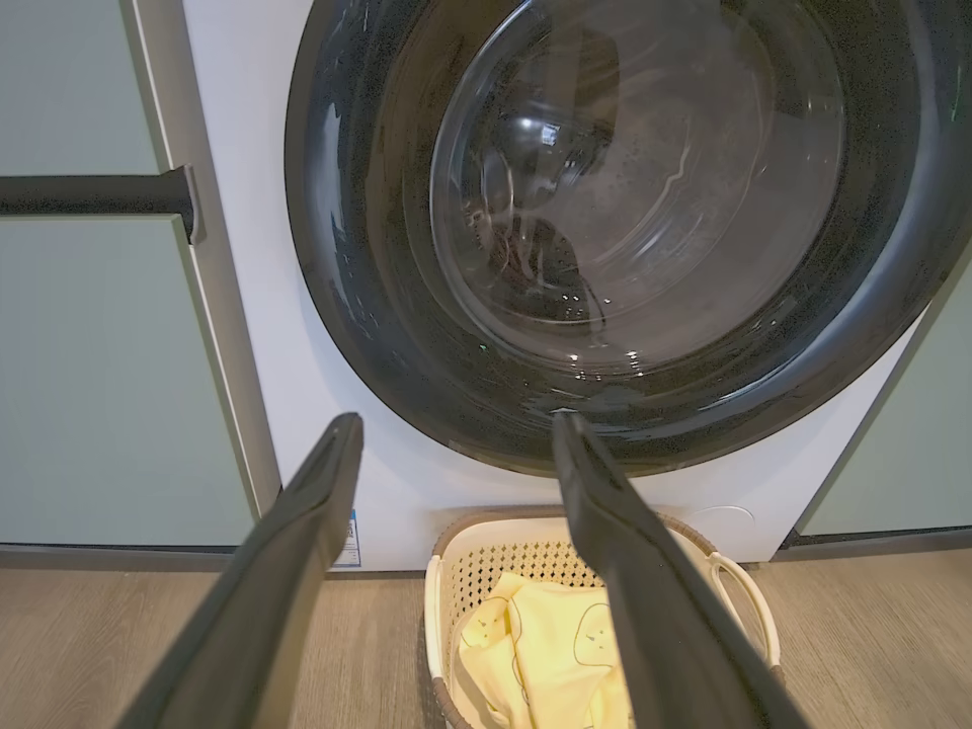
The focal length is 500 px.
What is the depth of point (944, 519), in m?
0.602
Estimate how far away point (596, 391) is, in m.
0.436
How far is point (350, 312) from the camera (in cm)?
37.2
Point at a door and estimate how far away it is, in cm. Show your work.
Location: (907, 253)
Edge pixels: (293, 238), (968, 238)
Size in the image = 968 - 293 = 675 px
True size ~ 47.4 cm
Distance = focal length * true size / size in the image = 500 * 47.4 / 675 = 35.1 cm
